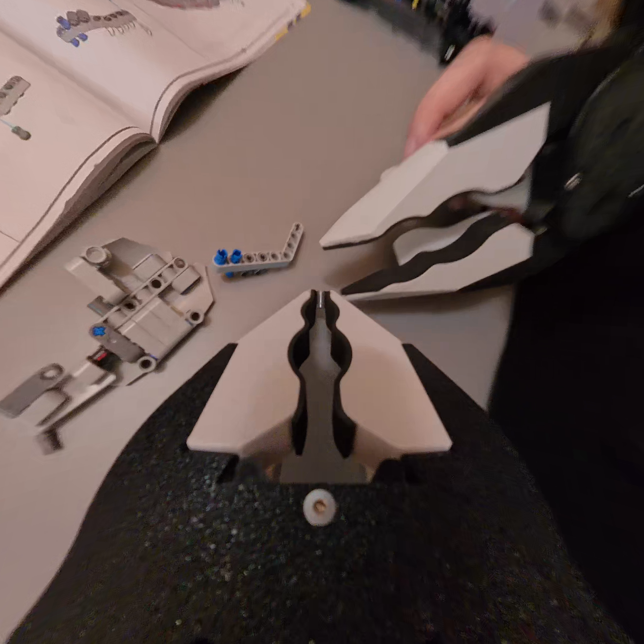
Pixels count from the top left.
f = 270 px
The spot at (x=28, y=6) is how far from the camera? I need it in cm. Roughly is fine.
approx. 14 cm

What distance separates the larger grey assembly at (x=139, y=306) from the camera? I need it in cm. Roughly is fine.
approx. 13 cm

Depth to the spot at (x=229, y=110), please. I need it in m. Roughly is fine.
approx. 0.19 m

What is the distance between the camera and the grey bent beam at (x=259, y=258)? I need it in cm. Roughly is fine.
approx. 15 cm

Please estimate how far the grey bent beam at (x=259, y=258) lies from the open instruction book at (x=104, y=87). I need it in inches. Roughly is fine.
approx. 5 in

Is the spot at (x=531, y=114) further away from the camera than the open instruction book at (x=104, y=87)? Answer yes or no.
no

